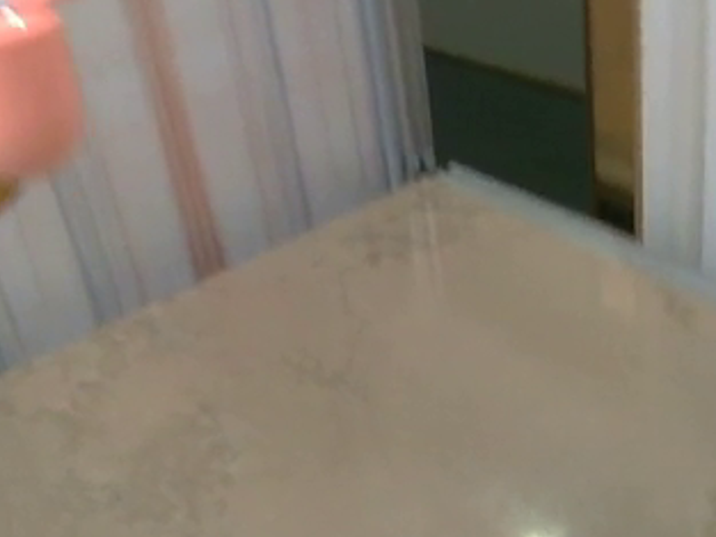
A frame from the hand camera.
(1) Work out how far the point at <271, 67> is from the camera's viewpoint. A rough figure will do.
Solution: About 86 centimeters.
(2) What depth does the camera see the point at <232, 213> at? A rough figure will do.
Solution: Around 90 centimeters.
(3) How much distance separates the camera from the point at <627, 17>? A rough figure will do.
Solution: Maybe 76 centimeters.
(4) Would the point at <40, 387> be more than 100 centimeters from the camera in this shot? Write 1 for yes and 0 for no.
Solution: 0
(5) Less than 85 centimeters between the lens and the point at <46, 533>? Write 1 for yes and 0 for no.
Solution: 1
